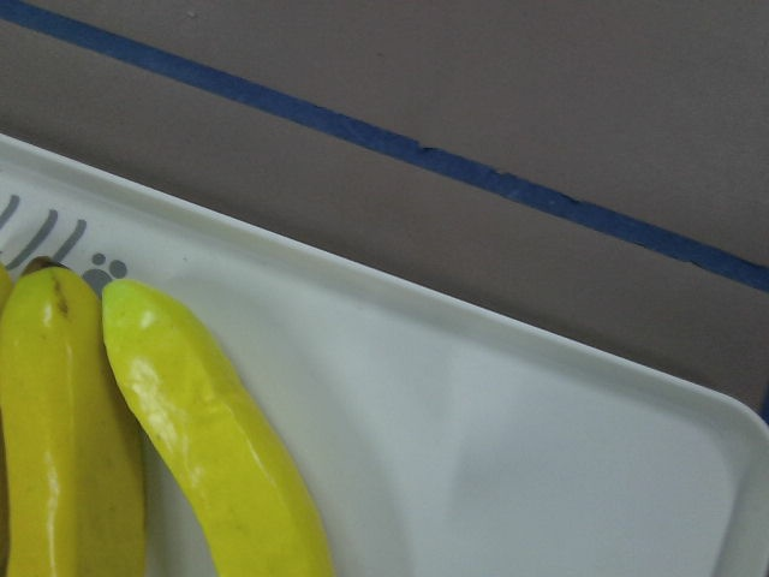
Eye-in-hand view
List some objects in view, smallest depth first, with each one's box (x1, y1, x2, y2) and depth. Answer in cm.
yellow banana: [0, 267, 145, 577]; 17.0 cm
yellow banana: [102, 279, 333, 577]; 17.7 cm
yellow banana: [0, 264, 12, 572]; 19.4 cm
white tray: [0, 137, 769, 577]; 21.1 cm

